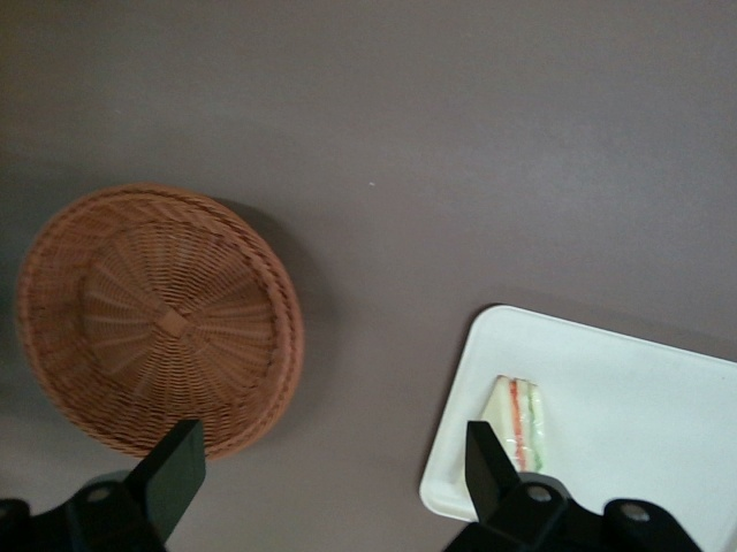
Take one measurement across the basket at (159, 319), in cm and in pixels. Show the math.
Real size: about 28.6 cm
Edges: (18, 318), (301, 322)
Apparent size = sqrt((301 - 18)^2 + (322 - 318)^2) = 283 px
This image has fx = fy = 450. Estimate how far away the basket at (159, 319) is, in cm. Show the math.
Distance from the camera = focal length * real size / apparent size = 450 * 28.6 / 283 = 45.5 cm
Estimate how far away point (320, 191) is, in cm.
45.5
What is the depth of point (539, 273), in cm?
46.4
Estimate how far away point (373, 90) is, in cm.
43.2
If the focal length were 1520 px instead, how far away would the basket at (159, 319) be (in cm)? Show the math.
Distance from the camera = focal length * real size / apparent size = 1520 * 28.6 / 283 = 153.6 cm
